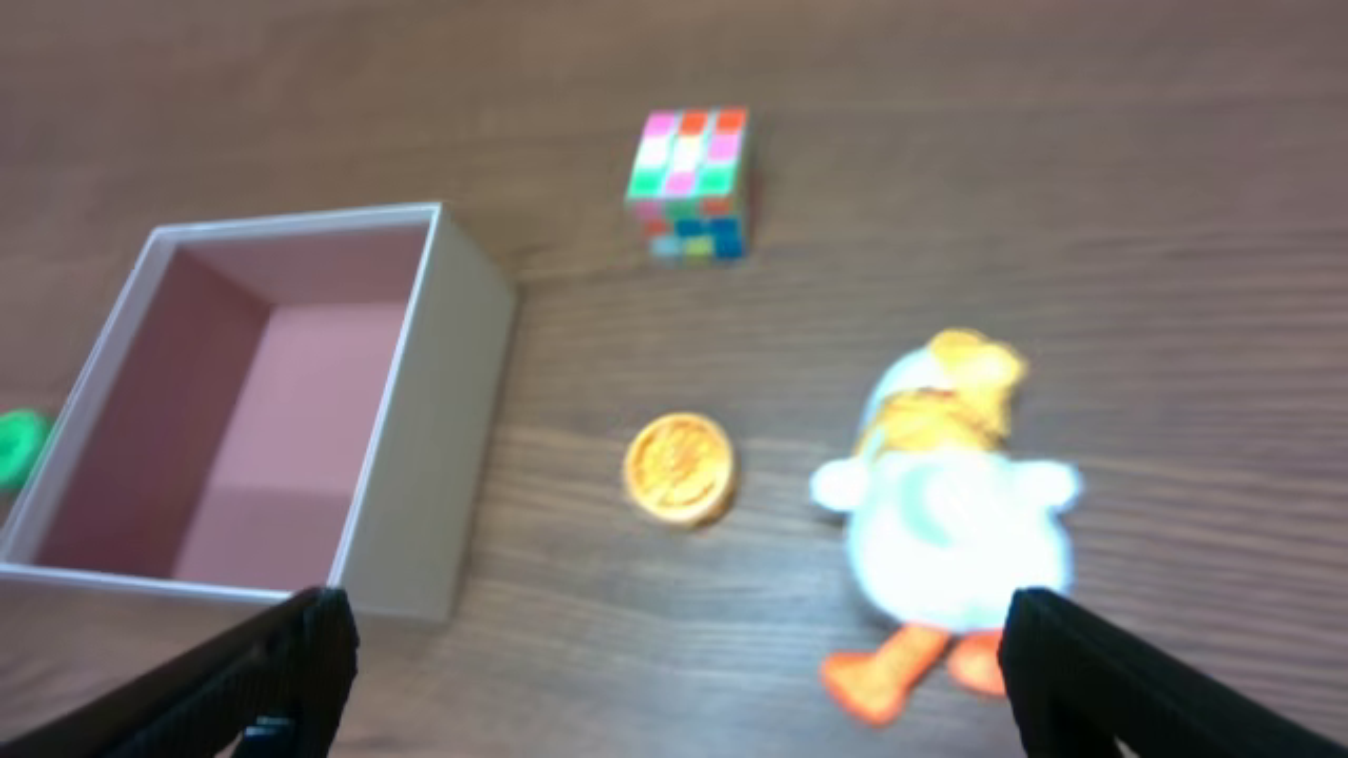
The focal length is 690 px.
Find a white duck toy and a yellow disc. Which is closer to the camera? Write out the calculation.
White duck toy: pixel (957, 537), depth ≈ 22.7 cm
Yellow disc: pixel (681, 453), depth ≈ 32.6 cm
Depths: 22.7 < 32.6
Closer: white duck toy
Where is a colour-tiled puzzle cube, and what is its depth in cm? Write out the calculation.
Pixel: (689, 171)
Edges: (686, 110), (686, 260)
Span in the image = 260 - 110 = 150 px
Real span ≈ 8.1 cm
Distance = focal length × real span / span in the image = 690 × 8.1 / 150 = 37.3 cm
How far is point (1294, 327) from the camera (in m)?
0.30
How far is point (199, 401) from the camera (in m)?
0.41
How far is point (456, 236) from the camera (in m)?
0.35
